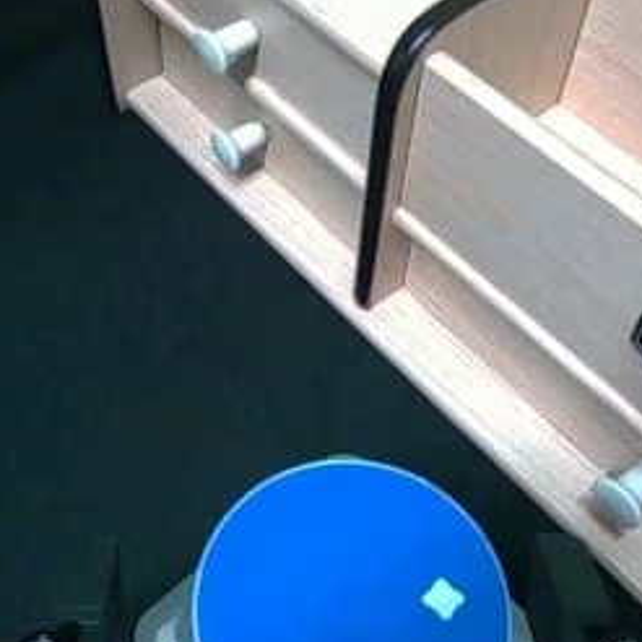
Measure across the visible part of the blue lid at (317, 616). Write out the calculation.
Physical span ≈ 5.3 cm
Opposite edges: (193, 616), (510, 616)
Apparent span = 510 - 193 = 317 px
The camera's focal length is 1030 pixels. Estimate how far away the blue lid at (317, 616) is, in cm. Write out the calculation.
Depth = focal length · physical span / apparent span = 1030 · 5.3 / 317 = 17.2 cm
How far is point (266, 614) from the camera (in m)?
0.170
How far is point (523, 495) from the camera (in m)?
0.242
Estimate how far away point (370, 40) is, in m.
0.221
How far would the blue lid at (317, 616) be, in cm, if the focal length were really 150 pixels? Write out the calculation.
Depth = focal length · physical span / apparent span = 150 · 5.3 / 317 = 2.5 cm
